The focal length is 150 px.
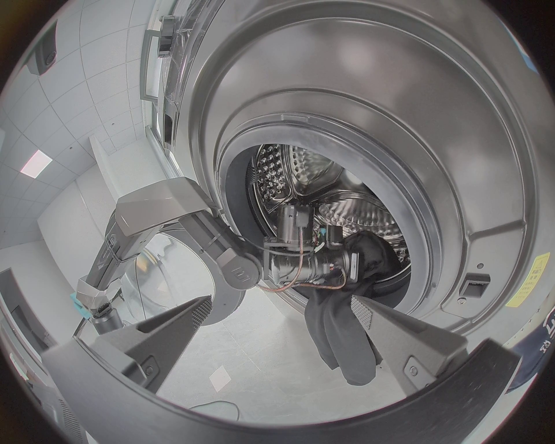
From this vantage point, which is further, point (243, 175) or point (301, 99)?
point (243, 175)

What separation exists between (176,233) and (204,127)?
24.1 centimetres

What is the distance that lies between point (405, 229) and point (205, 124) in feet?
0.733

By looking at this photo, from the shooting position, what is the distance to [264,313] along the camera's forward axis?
0.656 meters

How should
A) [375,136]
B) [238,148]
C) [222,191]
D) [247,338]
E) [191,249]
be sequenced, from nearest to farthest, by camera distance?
[375,136] < [238,148] < [222,191] < [191,249] < [247,338]

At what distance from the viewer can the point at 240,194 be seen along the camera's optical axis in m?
0.270

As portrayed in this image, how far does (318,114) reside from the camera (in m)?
0.075

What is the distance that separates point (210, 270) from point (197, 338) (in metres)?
0.679

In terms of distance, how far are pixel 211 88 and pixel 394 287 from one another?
330mm

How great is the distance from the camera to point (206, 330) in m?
0.680

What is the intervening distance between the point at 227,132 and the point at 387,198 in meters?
0.156

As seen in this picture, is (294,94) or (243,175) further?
(243,175)

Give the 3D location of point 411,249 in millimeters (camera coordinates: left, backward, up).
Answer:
(-88, -78, -19)

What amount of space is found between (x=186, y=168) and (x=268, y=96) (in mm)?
283

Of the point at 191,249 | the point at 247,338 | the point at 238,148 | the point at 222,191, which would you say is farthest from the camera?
the point at 247,338

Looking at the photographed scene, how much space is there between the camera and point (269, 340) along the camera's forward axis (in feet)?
1.707

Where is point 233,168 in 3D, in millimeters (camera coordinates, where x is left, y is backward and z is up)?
(59, -191, 72)

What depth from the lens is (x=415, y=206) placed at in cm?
6.4

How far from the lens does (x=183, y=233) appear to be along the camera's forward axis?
301mm

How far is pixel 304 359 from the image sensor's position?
40.4 centimetres

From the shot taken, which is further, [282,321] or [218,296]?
[282,321]

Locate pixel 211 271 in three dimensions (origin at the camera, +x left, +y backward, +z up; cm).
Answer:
(16.2, -34.0, -12.3)

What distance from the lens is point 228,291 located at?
37.0 cm
